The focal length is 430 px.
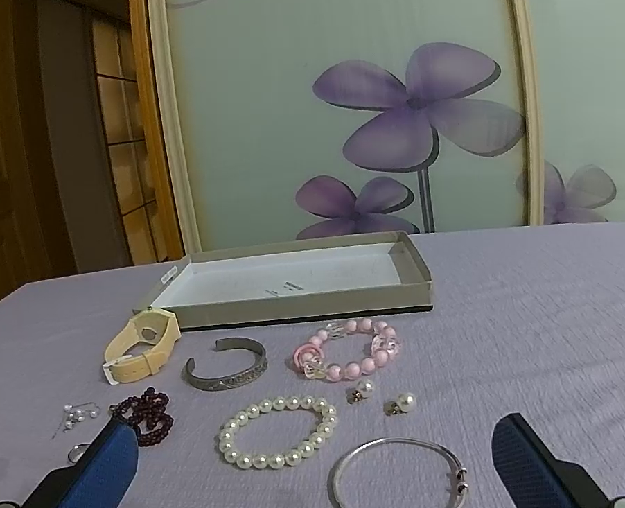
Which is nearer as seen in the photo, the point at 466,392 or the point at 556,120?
the point at 466,392

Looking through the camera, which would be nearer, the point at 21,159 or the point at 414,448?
the point at 414,448

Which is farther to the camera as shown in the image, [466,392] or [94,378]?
[94,378]

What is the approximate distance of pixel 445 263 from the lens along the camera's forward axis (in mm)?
497

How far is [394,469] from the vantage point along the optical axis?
0.20 metres

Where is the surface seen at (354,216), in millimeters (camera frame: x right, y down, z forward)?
(95, -86, 968)

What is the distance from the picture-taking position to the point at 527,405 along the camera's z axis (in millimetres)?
235

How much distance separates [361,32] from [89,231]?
6.639ft

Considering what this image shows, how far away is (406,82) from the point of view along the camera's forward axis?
0.87 meters

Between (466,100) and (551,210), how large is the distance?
1.179 feet

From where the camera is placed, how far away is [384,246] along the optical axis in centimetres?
55.6

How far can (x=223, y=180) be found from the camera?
95.3 centimetres

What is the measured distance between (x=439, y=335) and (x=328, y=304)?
0.344ft

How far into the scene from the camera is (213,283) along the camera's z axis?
52.5 centimetres

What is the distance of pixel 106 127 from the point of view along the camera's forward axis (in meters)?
2.57

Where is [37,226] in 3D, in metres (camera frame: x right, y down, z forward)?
(-1.231, -0.155, 1.632)

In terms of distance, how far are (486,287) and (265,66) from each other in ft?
2.29

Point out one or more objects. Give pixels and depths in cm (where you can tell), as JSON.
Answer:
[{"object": "dark metal cuff", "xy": [224, 372], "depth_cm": 32.4}, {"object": "cream watch", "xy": [142, 348]}, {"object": "pink bead bracelet", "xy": [347, 358]}, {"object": "thin silver bangle", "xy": [398, 484]}, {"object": "dark red bead strand", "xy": [145, 413]}, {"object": "pearl bracelet", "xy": [275, 430]}]
